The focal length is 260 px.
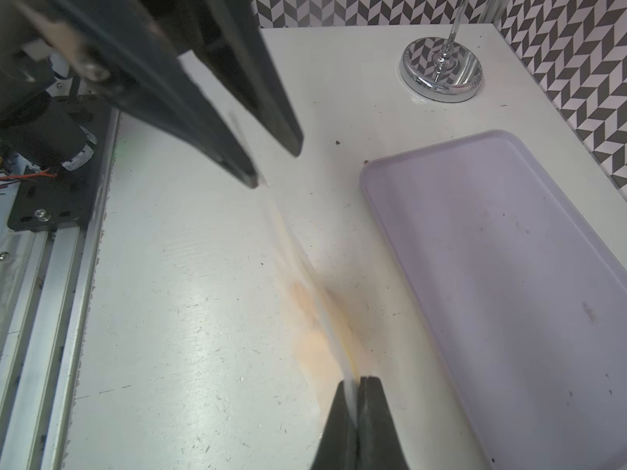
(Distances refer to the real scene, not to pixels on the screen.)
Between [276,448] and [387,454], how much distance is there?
0.705 ft

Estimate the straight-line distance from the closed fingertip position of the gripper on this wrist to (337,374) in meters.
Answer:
0.173

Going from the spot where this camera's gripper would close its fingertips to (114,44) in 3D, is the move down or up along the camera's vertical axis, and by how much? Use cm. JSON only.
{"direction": "up", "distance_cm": 10.5}

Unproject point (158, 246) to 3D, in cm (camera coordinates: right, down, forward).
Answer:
(-17.3, 1.3, 31.3)

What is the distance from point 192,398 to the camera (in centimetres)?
24.4

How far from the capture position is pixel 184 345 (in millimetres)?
265

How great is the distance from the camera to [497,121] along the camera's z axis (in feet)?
1.409

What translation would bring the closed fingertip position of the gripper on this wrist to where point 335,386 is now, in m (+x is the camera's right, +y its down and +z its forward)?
(0.008, 0.080, 0.152)

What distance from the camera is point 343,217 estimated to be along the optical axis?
0.337 meters

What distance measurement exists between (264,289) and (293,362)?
7.7 centimetres

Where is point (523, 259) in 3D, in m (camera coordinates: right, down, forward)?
(0.265, 0.029, 0.309)

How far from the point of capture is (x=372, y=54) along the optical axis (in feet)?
1.678

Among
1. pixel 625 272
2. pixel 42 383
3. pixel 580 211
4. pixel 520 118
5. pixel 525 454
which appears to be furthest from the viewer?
pixel 520 118

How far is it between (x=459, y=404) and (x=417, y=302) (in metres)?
0.096

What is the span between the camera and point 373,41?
53.3 centimetres

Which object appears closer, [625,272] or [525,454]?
[525,454]

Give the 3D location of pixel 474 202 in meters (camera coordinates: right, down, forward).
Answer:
(0.225, -0.042, 0.350)

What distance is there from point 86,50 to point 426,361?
0.994 ft

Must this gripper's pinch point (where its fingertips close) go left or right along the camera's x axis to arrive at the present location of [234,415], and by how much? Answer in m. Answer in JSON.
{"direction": "left", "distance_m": 0.083}

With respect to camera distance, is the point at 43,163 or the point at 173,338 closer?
the point at 173,338

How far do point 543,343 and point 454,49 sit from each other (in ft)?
1.594

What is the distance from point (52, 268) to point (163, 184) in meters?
0.135

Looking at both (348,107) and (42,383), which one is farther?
(348,107)

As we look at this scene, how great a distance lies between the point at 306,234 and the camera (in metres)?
0.324

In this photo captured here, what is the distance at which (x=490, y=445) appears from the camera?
222mm

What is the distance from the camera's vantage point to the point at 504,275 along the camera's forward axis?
30.0cm

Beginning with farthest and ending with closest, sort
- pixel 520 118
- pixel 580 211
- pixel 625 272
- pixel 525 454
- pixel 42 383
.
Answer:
pixel 520 118 → pixel 580 211 → pixel 625 272 → pixel 42 383 → pixel 525 454
